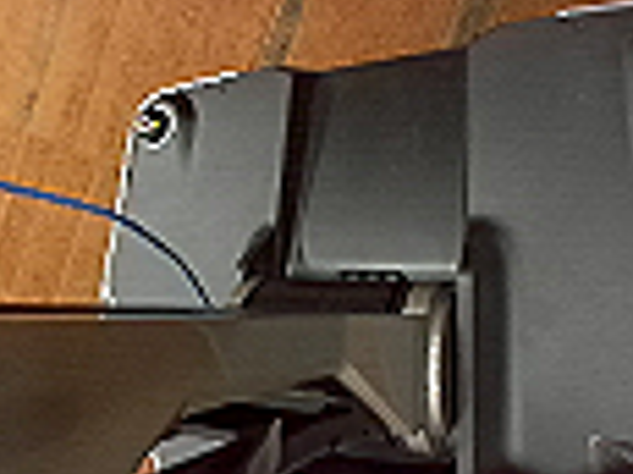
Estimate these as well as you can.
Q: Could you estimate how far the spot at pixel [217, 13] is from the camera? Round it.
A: about 36 in
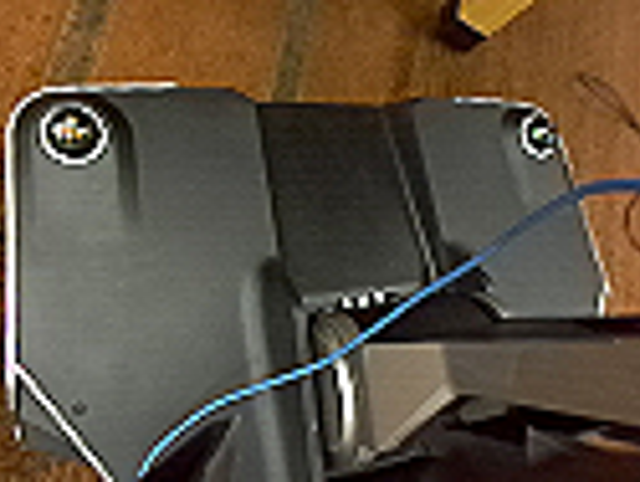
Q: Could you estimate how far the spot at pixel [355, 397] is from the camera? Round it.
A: about 14 in
